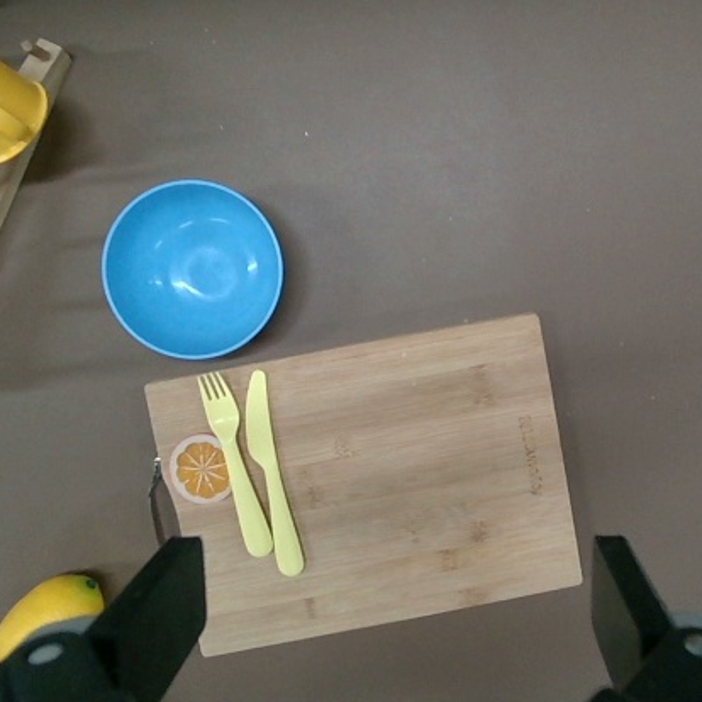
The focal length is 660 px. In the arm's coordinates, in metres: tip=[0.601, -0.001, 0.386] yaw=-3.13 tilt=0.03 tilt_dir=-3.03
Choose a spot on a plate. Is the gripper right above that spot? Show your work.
Plate: at (192, 270)
Spot straight below the gripper: (415, 339)
Gap right in the image ≈ -0.179 m
Gap up in the image ≈ 0.060 m
Image right, in the arm's axes = (cos(yaw), sin(yaw)) = (cos(-3.13), sin(-3.13)) = (-1.000, -0.012)
Image up, in the arm's axes = (-sin(yaw), cos(yaw)) = (0.012, -1.000)
Move = gap right * image right + gap up * image up = -0.179 * (-1.000, -0.012) + 0.060 * (0.012, -1.000) = (0.180, -0.058) m
Goal = tip + move = (0.601, -0.001) + (0.180, -0.058) = (0.781, -0.059) m
Length of the move = sqrt(0.180^2 + (-0.058)^2) = 0.189 m
Lined up (within 0.02 m)? 0.189 >= 0.02, so no
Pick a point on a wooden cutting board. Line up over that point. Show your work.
Wooden cutting board: at (419, 440)
Spot straight below the gripper: (415, 339)
Gap right in the image ≈ 0.002 m
Gap up in the image ≈ -0.084 m
Image right, in the arm's axes = (cos(yaw), sin(yaw)) = (cos(-3.13), sin(-3.13)) = (-1.000, -0.012)
Image up, in the arm's axes = (-sin(yaw), cos(yaw)) = (0.012, -1.000)
Move = gap right * image right + gap up * image up = 0.002 * (-1.000, -0.012) + (-0.084) * (0.012, -1.000) = (-0.003, 0.084) m
Goal = tip + move = (0.601, -0.001) + (-0.003, 0.084) = (0.598, 0.083) m
Length of the move = sqrt((-0.003)^2 + 0.084^2) = 0.084 m
Already lined up (within 0.02 m)? 0.084 >= 0.02, so no
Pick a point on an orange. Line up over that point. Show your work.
Orange: at (200, 473)
Spot straight below the gripper: (415, 339)
Gap right in the image ≈ -0.178 m
Gap up in the image ≈ -0.106 m
Image right, in the arm's axes = (cos(yaw), sin(yaw)) = (cos(-3.13), sin(-3.13)) = (-1.000, -0.012)
Image up, in the arm's axes = (-sin(yaw), cos(yaw)) = (0.012, -1.000)
Move = gap right * image right + gap up * image up = -0.178 * (-1.000, -0.012) + (-0.106) * (0.012, -1.000) = (0.177, 0.108) m
Goal = tip + move = (0.601, -0.001) + (0.177, 0.108) = (0.778, 0.107) m
Length of the move = sqrt(0.177^2 + 0.108^2) = 0.207 m
Already lined up (within 0.02 m)? 0.207 >= 0.02, so no
